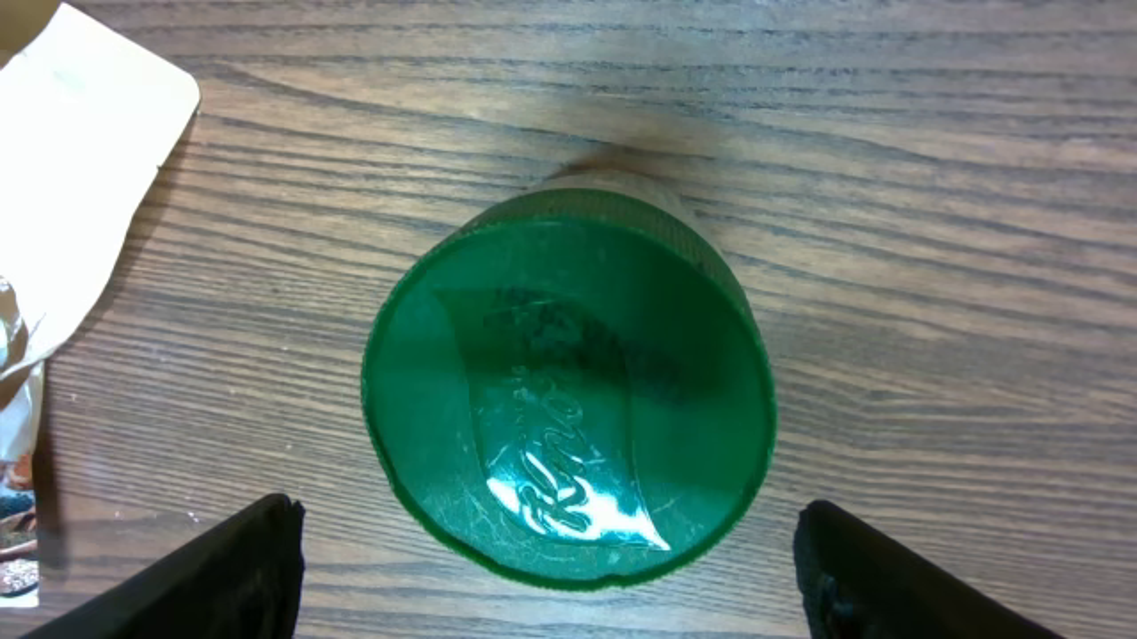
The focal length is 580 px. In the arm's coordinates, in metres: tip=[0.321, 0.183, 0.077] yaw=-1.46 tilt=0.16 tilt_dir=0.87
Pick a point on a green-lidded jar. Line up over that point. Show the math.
Green-lidded jar: at (569, 409)
Spot straight below the gripper: (561, 527)
Offset right in the picture ≈ 0.001 m
Offset up in the picture ≈ 0.022 m
Picture right, in the arm's axes = (cos(yaw), sin(yaw)) = (cos(-1.46), sin(-1.46)) = (0.111, -0.994)
Picture up, in the arm's axes = (-sin(yaw), cos(yaw)) = (0.994, 0.111)
Move = offset right * picture right + offset up * picture up = 0.001 * (0.111, -0.994) + 0.022 * (0.994, 0.111) = (0.022, 0.001) m
Target = tip + move = (0.321, 0.183) + (0.022, 0.001) = (0.343, 0.184) m
Distance to move = sqrt(0.022^2 + 0.001^2) = 0.022 m
Lined up already (within 0.02 m)? 0.022 >= 0.02, so no
